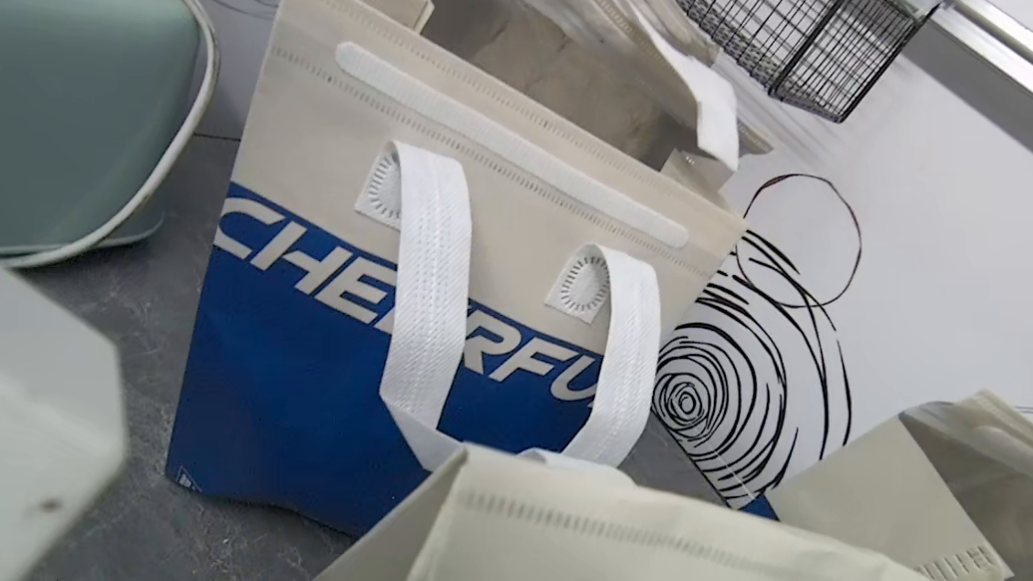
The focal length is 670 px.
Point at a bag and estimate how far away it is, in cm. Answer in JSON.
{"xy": [458, 262], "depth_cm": 23.3}
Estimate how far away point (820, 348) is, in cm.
62.6
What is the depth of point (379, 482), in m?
0.34
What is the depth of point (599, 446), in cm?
25.7
